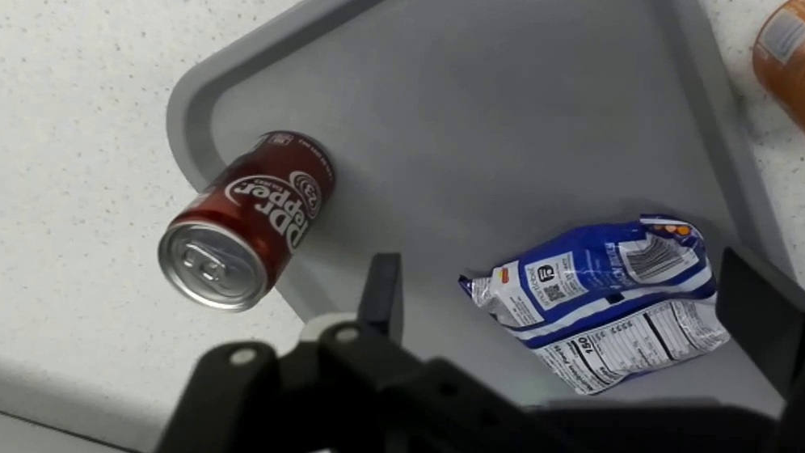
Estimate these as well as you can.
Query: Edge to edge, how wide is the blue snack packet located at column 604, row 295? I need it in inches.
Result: Something like 4.6 inches.
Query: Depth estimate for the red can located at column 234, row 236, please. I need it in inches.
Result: The camera is 10.6 inches from the red can located at column 234, row 236.
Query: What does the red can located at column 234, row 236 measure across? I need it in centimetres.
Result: 5.4 centimetres wide.
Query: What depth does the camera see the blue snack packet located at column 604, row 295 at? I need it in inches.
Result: Estimated at 13.2 inches.
